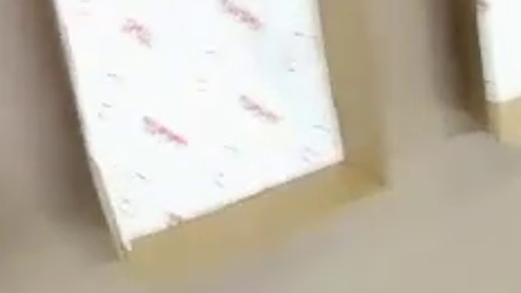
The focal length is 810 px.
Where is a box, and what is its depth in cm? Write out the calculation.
Pixel: (213, 21)
Edge pixels: (78, 105), (370, 47)
Size in the image = √((370 - 78)² + (105 - 47)²) = 298 px
Actual size ≈ 12.8 cm
Distance from the camera = focal length · actual size / size in the image = 810 · 12.8 / 298 = 34.8 cm
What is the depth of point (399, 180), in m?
0.411
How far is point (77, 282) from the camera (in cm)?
34.1
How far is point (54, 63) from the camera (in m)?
0.304
